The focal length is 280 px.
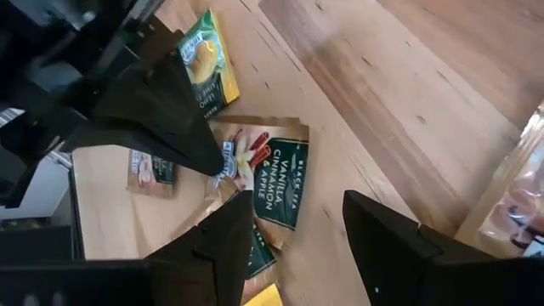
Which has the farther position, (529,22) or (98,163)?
(98,163)

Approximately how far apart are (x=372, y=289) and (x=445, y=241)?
0.095 ft

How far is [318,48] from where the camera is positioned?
13.8 centimetres

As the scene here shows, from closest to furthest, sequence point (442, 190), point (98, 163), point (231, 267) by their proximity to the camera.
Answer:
point (231, 267) < point (442, 190) < point (98, 163)

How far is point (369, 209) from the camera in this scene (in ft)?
0.278

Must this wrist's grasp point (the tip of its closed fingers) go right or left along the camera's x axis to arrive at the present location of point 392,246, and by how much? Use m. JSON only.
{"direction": "right", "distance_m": 0.019}

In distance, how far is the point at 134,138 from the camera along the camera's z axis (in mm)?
154

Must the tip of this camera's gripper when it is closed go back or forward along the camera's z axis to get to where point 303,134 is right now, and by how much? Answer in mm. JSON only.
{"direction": "forward", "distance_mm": 28}

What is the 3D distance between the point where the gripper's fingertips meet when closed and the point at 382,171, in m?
0.035

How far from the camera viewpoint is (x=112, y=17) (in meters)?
0.121

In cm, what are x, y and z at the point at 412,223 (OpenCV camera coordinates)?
(3.7, 1.9, 7.5)

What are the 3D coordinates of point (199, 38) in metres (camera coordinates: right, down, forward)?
(-0.057, -0.083, 0.199)

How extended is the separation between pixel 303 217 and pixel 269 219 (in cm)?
2.1

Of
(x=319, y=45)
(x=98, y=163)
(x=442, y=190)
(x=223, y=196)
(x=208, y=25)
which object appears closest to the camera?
(x=442, y=190)

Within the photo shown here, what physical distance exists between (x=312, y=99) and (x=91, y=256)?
0.986ft

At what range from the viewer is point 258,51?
164mm

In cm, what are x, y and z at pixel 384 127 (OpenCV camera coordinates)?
(4.5, -1.1, 11.4)

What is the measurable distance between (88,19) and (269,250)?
5.26 inches

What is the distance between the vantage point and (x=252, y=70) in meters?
0.166

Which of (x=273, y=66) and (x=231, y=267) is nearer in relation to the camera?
(x=231, y=267)

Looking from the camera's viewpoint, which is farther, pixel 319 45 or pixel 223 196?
pixel 223 196

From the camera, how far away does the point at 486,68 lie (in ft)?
0.311

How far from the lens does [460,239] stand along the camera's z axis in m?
0.094

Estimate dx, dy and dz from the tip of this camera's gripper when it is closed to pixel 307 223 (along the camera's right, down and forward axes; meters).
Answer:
(0.004, 0.015, 0.023)

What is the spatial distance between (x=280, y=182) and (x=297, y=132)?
27 millimetres

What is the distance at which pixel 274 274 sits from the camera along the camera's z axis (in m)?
0.141

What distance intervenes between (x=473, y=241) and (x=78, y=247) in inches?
14.93
